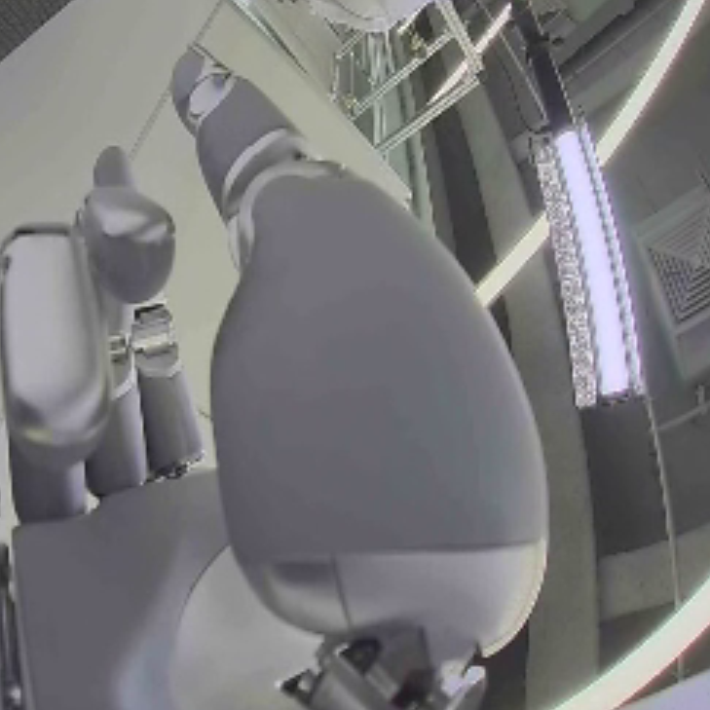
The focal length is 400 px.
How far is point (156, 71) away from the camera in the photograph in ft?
3.31

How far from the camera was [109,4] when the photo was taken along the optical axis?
78.0cm

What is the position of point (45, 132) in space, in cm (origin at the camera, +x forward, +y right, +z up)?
(74.7, -81.0, 46.0)

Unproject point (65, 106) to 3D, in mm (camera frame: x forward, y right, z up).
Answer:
(777, -773, 535)

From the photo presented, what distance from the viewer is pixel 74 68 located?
762mm

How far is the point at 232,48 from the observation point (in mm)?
1134

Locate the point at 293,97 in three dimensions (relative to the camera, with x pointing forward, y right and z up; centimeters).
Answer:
(123.7, -18.3, 70.8)

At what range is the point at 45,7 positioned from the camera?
0.846ft

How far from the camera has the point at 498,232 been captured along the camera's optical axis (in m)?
2.75

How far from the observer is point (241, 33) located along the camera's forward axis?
1.12 metres

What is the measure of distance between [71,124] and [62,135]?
0.04m

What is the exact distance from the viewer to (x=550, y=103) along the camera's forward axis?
651mm

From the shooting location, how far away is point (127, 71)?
3.007 feet
